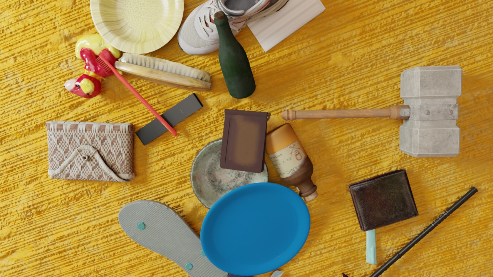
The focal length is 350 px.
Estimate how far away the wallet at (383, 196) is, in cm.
71.1
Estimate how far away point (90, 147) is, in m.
0.713
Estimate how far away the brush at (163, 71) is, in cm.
70.1
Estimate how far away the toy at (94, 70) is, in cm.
71.4
